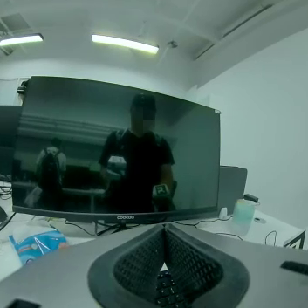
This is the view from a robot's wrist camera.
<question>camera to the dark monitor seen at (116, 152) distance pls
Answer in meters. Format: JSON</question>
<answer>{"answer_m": 0.338}</answer>
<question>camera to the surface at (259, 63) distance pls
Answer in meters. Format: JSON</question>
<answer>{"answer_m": 1.359}</answer>
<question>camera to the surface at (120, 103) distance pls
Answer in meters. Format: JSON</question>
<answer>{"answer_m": 0.350}</answer>
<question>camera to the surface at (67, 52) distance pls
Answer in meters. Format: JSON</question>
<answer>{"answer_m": 2.415}</answer>
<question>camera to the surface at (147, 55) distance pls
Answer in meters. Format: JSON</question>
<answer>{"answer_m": 2.932}</answer>
